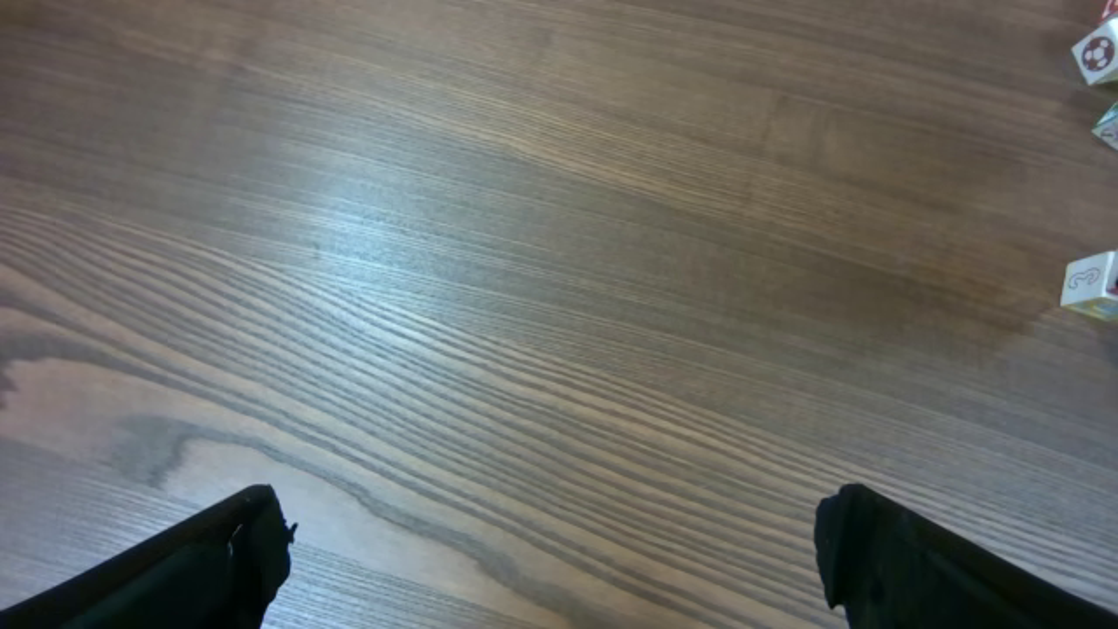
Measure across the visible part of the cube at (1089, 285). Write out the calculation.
Physical span ≈ 3.7 cm
Edge pixels: (1089, 257), (1089, 315)
Span in pixels = 315 − 257 = 58 px
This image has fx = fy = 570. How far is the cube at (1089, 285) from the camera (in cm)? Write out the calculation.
Depth = focal length × physical span ÷ span in pixels = 570 × 3.7 ÷ 58 = 36.4 cm
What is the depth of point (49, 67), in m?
0.395
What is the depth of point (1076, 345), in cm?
35.1
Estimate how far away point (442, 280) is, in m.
0.361
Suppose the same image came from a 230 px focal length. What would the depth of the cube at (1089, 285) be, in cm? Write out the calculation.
Depth = focal length × physical span ÷ span in pixels = 230 × 3.7 ÷ 58 = 14.7 cm
